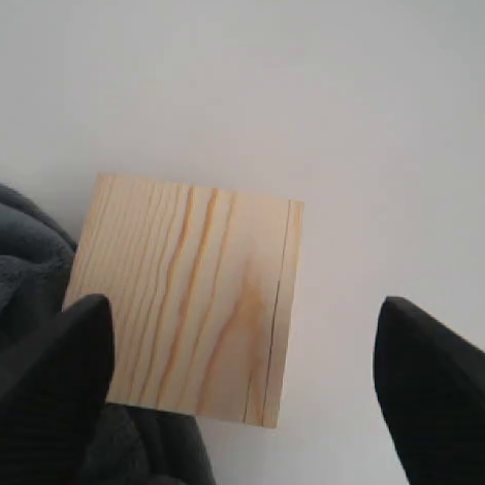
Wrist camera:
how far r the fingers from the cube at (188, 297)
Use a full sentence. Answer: Measured at the fingertips, my distance to the cube at (188, 297) is 4.9 centimetres.
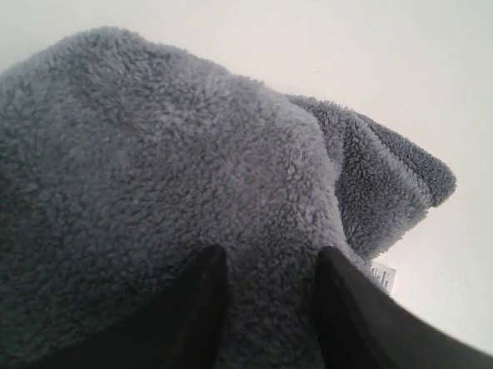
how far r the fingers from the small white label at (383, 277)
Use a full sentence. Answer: Measured at the fingertips, my distance to the small white label at (383, 277) is 3.7 centimetres.
